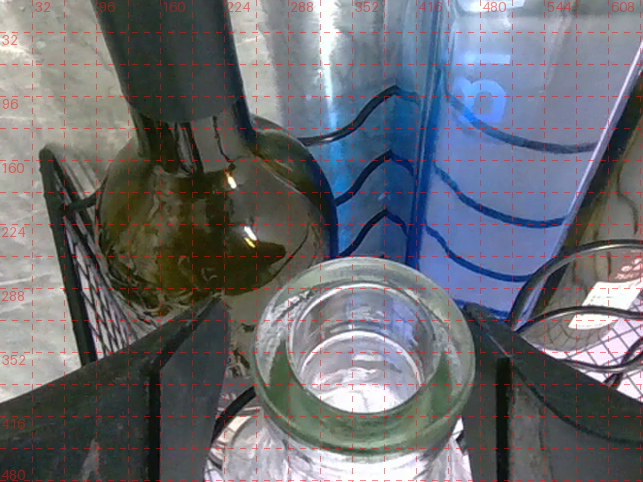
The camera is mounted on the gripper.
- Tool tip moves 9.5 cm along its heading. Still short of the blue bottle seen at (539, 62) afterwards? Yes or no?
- no
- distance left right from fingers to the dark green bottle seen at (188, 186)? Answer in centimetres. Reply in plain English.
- 3.9 cm to the left to line up with the dark green bottle seen at (188, 186).
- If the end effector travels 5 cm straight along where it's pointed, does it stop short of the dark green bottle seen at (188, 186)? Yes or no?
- no
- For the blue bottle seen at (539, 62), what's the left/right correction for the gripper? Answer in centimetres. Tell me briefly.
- Maybe 5.1 cm to the right.
